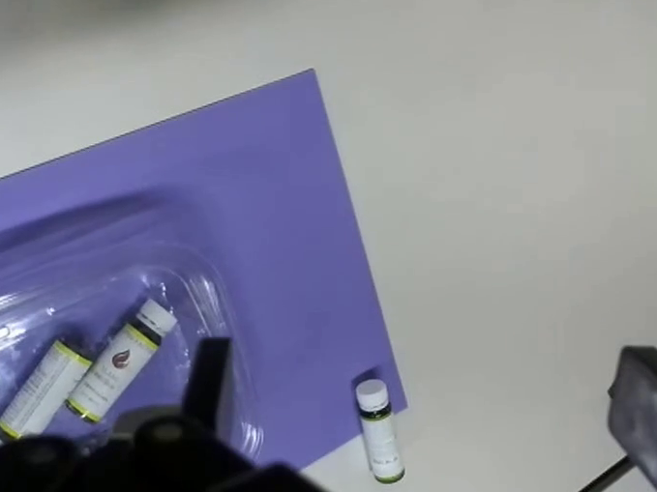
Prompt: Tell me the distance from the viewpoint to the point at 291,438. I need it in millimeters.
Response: 498 mm

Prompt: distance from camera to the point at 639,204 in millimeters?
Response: 647 mm

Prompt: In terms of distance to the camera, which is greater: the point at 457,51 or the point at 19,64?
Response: the point at 457,51

